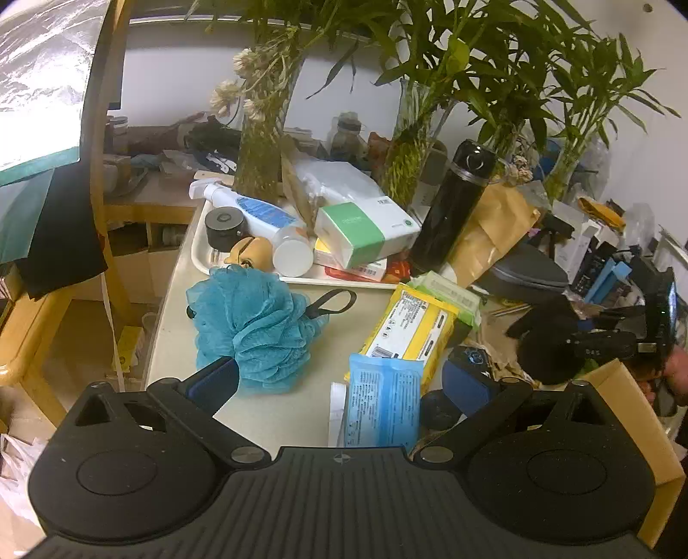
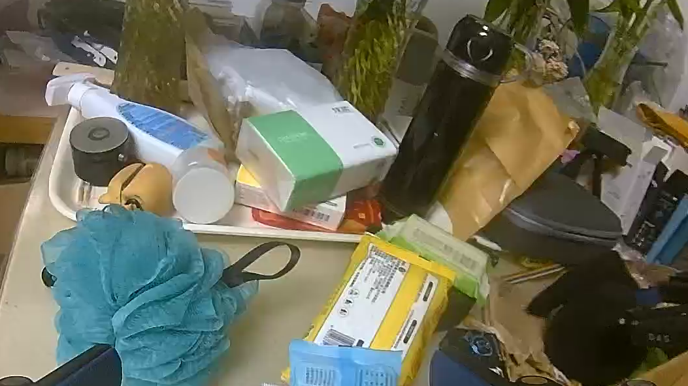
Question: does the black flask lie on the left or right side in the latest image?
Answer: right

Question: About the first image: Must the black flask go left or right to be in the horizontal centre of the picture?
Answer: left

